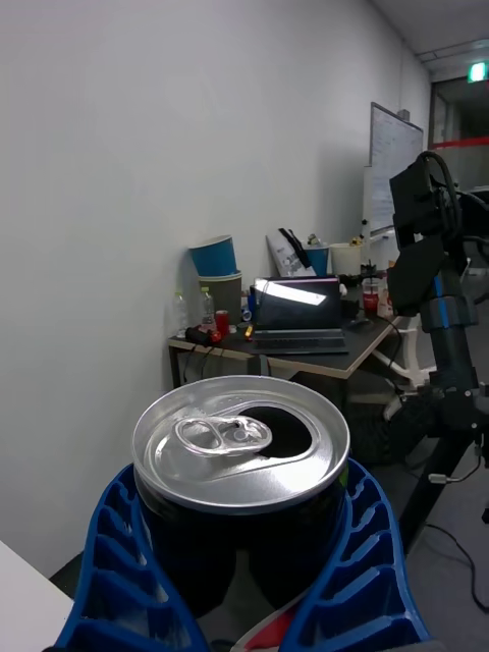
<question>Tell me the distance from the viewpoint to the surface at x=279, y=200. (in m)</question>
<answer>approximately 2.377 m</answer>
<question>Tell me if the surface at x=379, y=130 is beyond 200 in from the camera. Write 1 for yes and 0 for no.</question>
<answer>0</answer>
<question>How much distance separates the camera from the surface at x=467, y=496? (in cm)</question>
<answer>approximately 166.1 cm</answer>
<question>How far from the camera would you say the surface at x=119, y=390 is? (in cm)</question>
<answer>approximately 154.5 cm</answer>
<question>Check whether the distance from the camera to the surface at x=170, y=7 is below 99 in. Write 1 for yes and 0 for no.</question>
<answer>1</answer>
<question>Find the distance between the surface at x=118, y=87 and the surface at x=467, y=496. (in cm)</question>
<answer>approximately 208.6 cm</answer>
